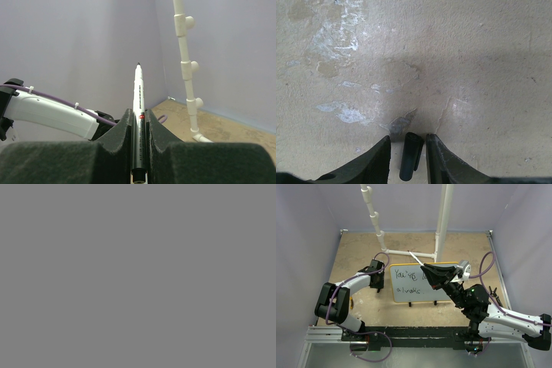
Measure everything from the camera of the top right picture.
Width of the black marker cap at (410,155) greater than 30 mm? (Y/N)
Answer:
N.
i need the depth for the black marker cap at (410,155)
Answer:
5.9 in.
